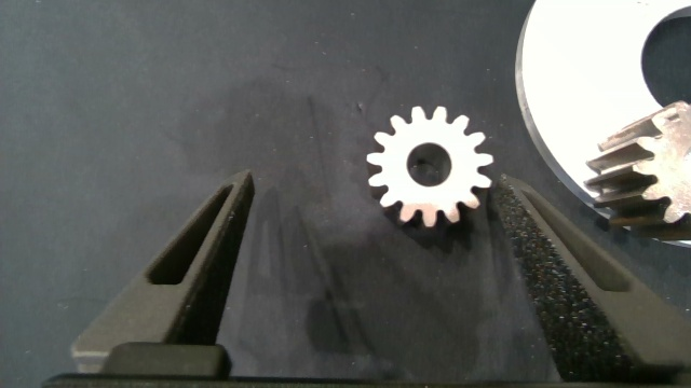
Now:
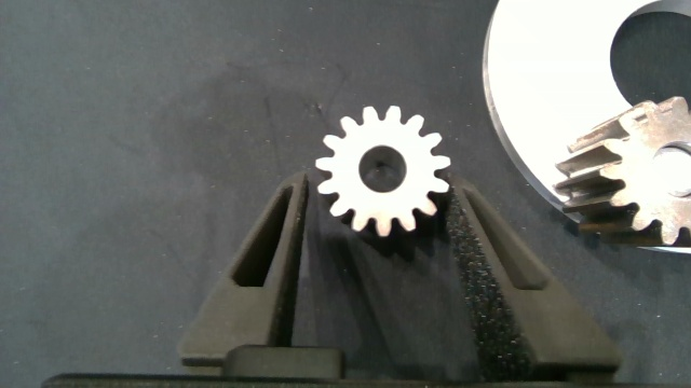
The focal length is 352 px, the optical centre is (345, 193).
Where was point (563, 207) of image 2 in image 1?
[593, 202]
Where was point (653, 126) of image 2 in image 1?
[685, 125]
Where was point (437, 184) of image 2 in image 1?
[480, 180]
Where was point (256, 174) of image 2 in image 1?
[300, 168]
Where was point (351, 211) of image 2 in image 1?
[399, 203]
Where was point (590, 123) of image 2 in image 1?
[621, 123]
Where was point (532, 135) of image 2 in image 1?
[564, 134]
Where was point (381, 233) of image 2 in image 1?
[427, 224]
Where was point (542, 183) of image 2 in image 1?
[573, 180]
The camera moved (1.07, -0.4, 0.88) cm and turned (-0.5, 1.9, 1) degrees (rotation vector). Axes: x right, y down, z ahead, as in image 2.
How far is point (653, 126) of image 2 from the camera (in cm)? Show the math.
Match in image 1: (685, 125)
Lens distortion: small
Without the rotation = (685, 125) rotated by (0.5, -1.9, -1) degrees = (662, 118)
Disparity in x = 662 - 653 = 9 px, too small to triangulate
Depth by eye ≈ 9.5 cm
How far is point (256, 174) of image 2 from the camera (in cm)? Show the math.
Match in image 1: (300, 168)
Lens distortion: small
Without the rotation = (300, 168) rotated by (0.5, -1.9, -1) degrees = (288, 166)
Disparity in x = 288 - 256 = 32 px
Pixels from centre = 288 - 345 = -57 px
Depth = (focal length · move right - pixels from centre · move ahead) / disparity = (352 · 1.07 - (-57) · 0.88) / 32 = (376.64 - (-50.16)) / 32 = 426.8 / 32 = 13.3 cm
